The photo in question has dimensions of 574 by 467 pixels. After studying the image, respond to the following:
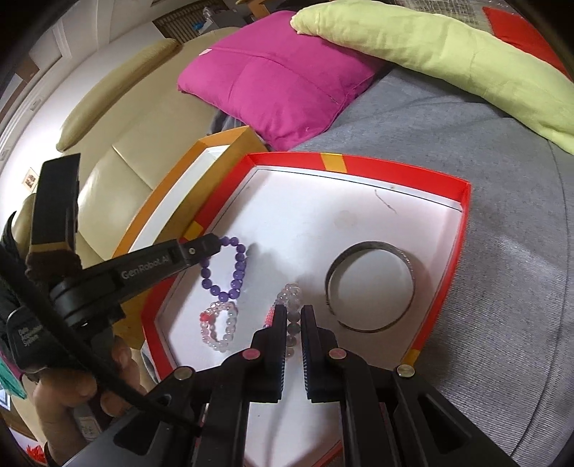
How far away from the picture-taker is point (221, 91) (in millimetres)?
295

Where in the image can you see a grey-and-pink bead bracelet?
(291, 298)

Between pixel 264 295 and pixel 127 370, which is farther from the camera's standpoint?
pixel 264 295

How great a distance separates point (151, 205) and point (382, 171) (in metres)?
0.405

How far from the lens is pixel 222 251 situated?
0.238 meters

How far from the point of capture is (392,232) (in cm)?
15.0

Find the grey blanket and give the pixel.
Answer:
(502, 258)

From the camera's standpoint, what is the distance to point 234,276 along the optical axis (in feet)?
0.649

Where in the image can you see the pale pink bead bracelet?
(219,325)

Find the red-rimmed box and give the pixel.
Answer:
(463, 201)

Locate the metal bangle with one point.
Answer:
(371, 285)

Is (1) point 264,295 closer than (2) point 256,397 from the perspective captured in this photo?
No

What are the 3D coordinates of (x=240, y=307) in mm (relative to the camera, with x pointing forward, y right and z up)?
(184, -44, -48)

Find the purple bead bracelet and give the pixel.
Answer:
(227, 268)

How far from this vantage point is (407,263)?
0.130 meters

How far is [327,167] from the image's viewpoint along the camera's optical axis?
0.201 m

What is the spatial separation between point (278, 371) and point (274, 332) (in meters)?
0.023

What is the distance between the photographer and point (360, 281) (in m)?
0.144

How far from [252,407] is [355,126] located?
0.301m

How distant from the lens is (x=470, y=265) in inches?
4.49

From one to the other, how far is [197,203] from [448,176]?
0.266 metres

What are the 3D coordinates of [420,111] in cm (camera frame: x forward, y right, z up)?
(20.7, 16.9, 18.4)

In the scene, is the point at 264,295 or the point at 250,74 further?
the point at 250,74
